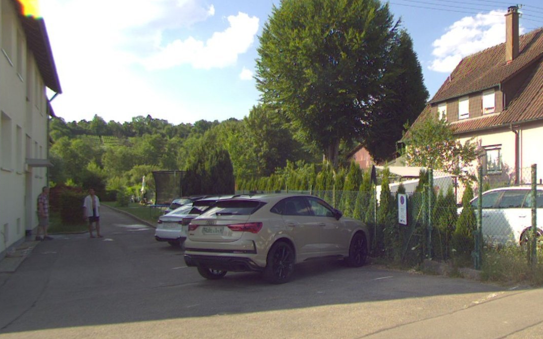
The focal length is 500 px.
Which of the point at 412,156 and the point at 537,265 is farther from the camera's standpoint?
the point at 412,156

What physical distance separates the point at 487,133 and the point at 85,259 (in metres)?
18.5

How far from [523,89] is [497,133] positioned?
2.54 meters

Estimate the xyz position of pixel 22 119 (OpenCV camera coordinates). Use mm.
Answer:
(-7677, -1466, 16181)

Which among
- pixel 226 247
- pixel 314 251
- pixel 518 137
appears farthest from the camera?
pixel 518 137

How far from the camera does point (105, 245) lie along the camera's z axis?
644 inches

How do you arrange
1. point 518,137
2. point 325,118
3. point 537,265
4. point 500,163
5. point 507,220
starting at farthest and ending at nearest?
point 325,118, point 500,163, point 518,137, point 507,220, point 537,265

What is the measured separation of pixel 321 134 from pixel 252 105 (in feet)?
116

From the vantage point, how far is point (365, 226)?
1084 centimetres

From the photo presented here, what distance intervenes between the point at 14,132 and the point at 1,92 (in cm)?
238

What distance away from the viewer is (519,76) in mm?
22674

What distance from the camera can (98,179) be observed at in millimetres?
63319

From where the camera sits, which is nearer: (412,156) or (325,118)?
(412,156)

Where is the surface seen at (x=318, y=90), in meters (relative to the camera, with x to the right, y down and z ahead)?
(3.80, -5.98, 39.50)

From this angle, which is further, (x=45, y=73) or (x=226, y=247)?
(x=45, y=73)

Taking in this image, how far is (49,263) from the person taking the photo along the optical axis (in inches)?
488

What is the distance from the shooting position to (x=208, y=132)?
70.4 m

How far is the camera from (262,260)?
323 inches

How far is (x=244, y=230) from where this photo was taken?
8.23 metres

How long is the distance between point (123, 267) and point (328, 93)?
2892 cm

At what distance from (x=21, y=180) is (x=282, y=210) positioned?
10625 mm

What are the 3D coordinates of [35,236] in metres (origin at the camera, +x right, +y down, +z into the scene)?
(-7.69, 2.13, 16.97)

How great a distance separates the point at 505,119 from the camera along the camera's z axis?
21720 millimetres
